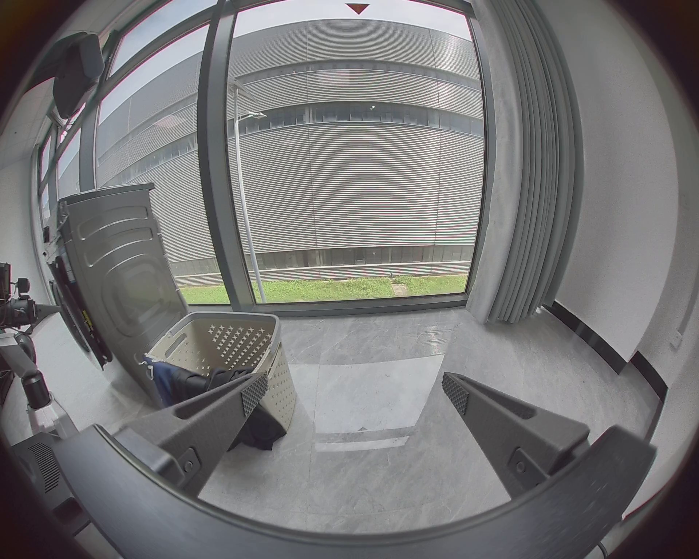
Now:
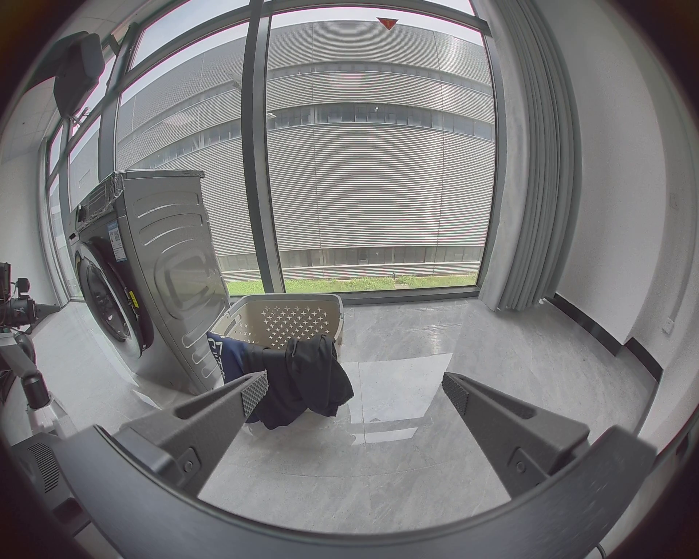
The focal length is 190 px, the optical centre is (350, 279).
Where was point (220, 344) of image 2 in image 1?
[151, 368]
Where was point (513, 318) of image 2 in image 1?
[505, 332]
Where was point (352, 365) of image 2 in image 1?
[310, 388]
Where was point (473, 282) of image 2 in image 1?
[463, 289]
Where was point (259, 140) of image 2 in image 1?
[217, 147]
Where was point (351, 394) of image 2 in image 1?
[281, 433]
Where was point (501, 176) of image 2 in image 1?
[492, 169]
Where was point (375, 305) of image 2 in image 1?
[349, 316]
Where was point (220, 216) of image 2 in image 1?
[187, 224]
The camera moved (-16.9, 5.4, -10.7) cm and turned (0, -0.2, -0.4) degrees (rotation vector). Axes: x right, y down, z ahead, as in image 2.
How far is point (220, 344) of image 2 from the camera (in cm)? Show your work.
Same point in image 1: (151, 368)
Lens distortion: too large to triangulate
Depth ≈ 41.9 cm
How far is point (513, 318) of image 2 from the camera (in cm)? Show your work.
Same point in image 1: (505, 332)
Lens distortion: too large to triangulate
Depth ≈ 98.8 cm
